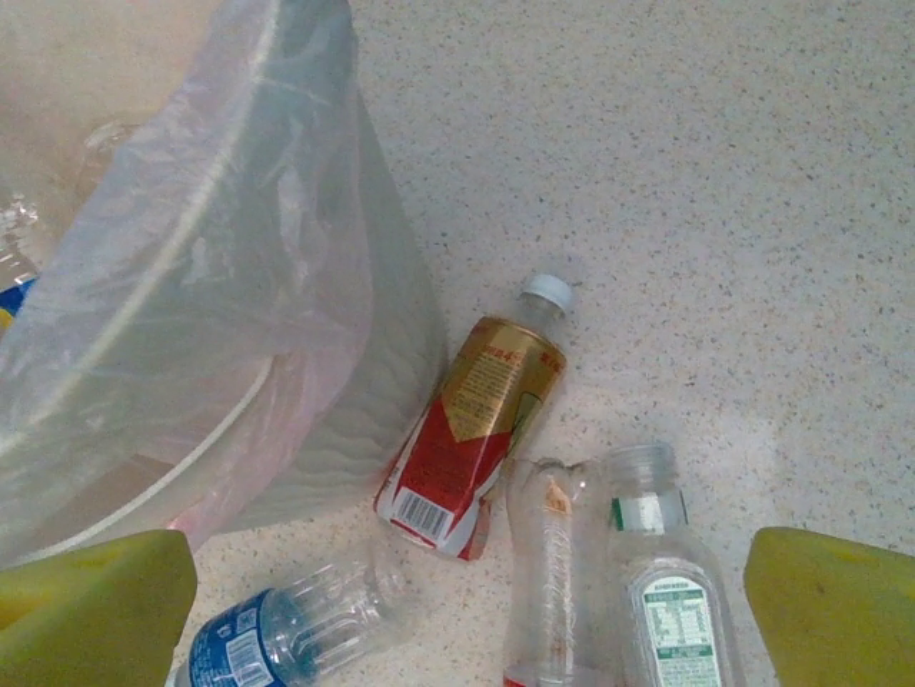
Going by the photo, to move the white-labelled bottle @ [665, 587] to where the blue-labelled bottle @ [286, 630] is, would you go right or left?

Left

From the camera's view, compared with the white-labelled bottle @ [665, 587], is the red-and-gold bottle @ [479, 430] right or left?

Left

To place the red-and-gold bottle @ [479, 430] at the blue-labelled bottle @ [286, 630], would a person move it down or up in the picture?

Down

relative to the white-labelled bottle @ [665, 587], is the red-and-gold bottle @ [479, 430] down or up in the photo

Up

